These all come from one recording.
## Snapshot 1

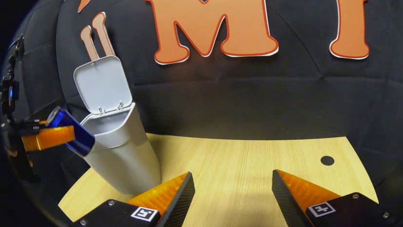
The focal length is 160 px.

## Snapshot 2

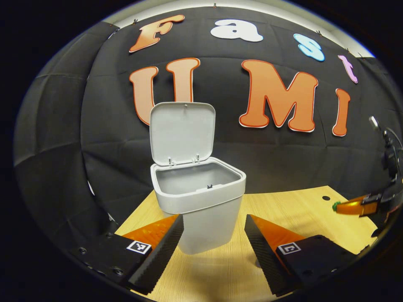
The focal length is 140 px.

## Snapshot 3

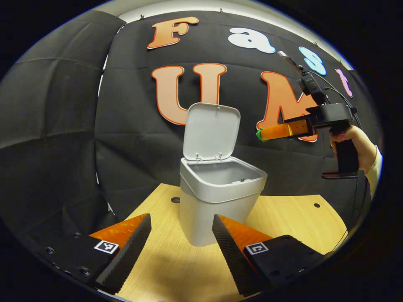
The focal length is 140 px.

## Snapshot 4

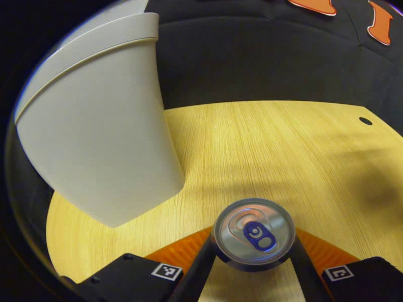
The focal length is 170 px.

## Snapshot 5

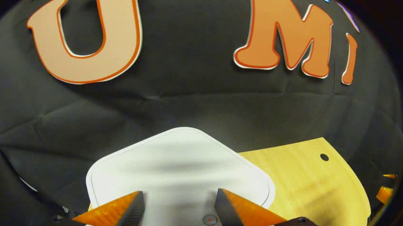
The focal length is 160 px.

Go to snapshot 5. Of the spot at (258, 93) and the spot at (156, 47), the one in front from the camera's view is the spot at (156, 47).
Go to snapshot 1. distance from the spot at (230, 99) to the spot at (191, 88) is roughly 13.2 centimeters
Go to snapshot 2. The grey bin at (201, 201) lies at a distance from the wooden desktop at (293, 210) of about 46.2 centimeters.
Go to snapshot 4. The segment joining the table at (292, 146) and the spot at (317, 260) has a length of 24.5 centimeters.
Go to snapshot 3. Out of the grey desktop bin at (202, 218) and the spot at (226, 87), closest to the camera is the grey desktop bin at (202, 218).
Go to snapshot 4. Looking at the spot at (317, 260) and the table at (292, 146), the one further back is the table at (292, 146).
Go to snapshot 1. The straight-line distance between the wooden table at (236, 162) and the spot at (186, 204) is 46.2 centimeters.
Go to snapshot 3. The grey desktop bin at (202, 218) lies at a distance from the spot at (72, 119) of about 64.5 centimeters.
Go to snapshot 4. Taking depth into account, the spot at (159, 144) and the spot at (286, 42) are 38.7 centimeters apart.
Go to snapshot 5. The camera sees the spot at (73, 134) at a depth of 32.9 centimeters.
